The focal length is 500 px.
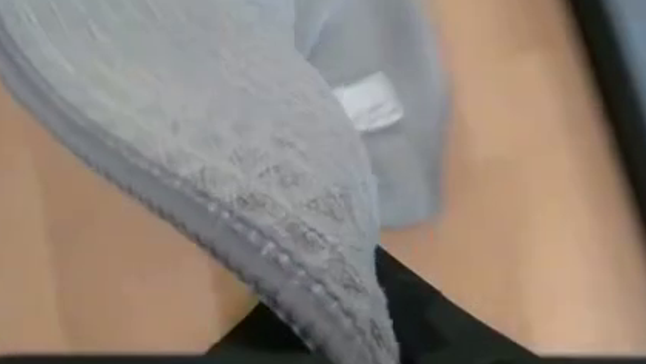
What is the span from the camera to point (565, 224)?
341mm

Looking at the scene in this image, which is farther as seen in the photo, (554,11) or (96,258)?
(554,11)

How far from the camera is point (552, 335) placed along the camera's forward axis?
0.329 metres

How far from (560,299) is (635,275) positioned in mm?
56

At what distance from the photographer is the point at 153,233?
30.4 centimetres

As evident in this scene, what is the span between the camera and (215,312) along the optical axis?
0.302 meters

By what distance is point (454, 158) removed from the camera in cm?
33.7

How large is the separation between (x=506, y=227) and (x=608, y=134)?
0.101 meters

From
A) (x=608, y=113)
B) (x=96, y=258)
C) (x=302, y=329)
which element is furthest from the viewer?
(x=608, y=113)

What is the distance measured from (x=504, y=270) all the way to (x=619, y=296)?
0.079 meters

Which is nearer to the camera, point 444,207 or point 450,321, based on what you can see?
point 450,321

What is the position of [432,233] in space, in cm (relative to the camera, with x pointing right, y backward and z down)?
(7.0, -32.8, 3.3)

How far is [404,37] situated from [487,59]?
0.202 ft

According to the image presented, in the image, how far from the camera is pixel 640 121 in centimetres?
35.3

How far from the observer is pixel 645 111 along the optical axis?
1.163 ft

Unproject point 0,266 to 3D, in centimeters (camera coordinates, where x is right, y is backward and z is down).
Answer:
(-19.2, -28.9, 5.0)

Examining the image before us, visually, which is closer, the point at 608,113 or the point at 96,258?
the point at 96,258

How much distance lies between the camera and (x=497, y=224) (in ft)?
1.098

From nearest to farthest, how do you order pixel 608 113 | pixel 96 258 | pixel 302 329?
pixel 302 329 < pixel 96 258 < pixel 608 113

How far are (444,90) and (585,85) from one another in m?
0.102

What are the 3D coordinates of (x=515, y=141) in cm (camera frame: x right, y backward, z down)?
(12.9, -34.5, -2.8)

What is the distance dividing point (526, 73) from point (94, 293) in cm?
31.7

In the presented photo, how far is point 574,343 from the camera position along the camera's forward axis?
1.082ft
